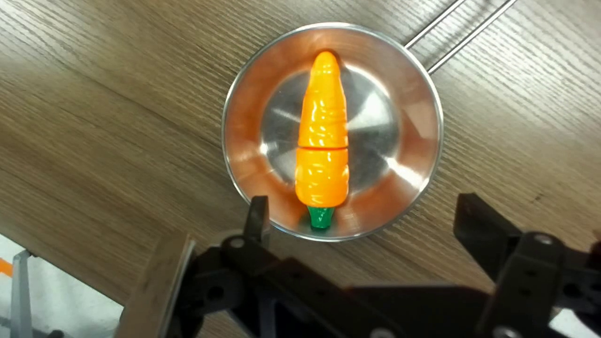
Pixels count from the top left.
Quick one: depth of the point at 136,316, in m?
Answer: 0.083
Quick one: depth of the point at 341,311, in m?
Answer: 0.076
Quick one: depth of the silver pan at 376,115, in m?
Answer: 0.228
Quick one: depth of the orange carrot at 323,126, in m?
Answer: 0.199
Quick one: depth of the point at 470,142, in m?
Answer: 0.231
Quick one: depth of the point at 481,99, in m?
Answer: 0.224
